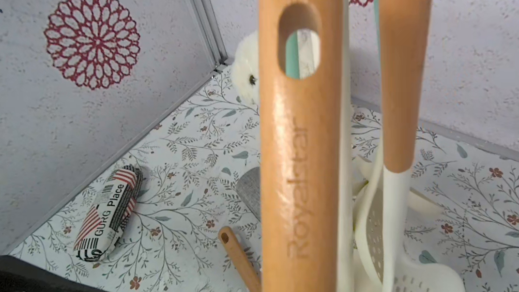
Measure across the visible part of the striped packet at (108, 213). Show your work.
Physical size ≈ 6.0 cm
Opposite edges: (93, 204), (126, 223)
Apparent size = √((126 - 93)² + (223 - 204)²) = 38 px
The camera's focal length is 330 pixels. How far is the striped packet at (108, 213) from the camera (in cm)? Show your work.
Depth = focal length × physical size / apparent size = 330 × 6.0 / 38 = 52.1 cm
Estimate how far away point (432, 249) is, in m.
0.442
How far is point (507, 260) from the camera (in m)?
0.418
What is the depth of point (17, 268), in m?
0.206
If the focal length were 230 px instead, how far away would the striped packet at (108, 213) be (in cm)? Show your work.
Depth = focal length × physical size / apparent size = 230 × 6.0 / 38 = 36.3 cm
